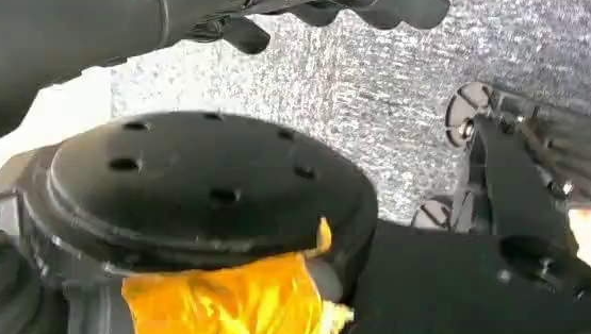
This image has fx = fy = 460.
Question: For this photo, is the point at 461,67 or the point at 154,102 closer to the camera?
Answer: The point at 461,67.

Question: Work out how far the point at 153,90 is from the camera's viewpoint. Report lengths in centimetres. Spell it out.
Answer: One hundred three centimetres.

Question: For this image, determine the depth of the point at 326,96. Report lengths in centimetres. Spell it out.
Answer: Sixty-eight centimetres.

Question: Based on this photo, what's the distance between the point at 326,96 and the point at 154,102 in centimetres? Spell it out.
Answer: Fifty centimetres.

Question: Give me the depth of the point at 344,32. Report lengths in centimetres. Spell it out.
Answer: Sixty-three centimetres.

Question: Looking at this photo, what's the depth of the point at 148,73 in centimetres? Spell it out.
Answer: One hundred three centimetres.

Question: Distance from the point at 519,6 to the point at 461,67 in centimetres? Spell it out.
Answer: Nine centimetres.

